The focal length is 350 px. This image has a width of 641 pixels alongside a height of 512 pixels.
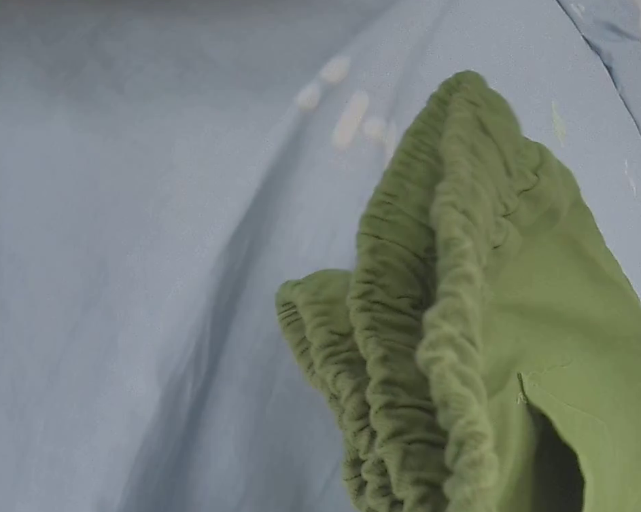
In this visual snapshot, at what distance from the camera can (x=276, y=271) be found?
114mm

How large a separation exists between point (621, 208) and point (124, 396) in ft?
1.462

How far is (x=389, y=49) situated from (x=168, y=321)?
15.4 centimetres

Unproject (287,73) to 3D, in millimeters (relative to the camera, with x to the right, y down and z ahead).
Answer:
(-15, -69, 135)

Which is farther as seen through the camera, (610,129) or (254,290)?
(610,129)

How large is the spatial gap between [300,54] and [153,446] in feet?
0.468

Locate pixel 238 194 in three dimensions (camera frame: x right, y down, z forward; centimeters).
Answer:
(-2.5, -1.9, 11.4)

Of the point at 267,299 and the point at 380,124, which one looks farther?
the point at 380,124

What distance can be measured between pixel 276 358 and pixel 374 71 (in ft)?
0.423

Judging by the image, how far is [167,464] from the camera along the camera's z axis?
84mm

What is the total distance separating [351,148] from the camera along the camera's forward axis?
140 millimetres

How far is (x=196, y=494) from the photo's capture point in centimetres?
8.4

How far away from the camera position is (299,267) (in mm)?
118

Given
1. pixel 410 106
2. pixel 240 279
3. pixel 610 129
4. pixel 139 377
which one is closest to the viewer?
pixel 139 377

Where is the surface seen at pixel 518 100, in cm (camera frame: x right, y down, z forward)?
(13.2, -12.1, 22.8)

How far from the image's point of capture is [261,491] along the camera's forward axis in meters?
0.091

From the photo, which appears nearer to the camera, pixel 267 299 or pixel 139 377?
pixel 139 377

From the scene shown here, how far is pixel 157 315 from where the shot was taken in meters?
0.094

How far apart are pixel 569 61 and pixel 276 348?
1.474ft

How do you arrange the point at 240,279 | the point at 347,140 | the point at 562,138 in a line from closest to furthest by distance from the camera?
the point at 240,279 < the point at 347,140 < the point at 562,138

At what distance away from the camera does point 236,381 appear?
0.327 feet

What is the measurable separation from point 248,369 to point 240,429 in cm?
1.8

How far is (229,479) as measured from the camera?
0.294 ft
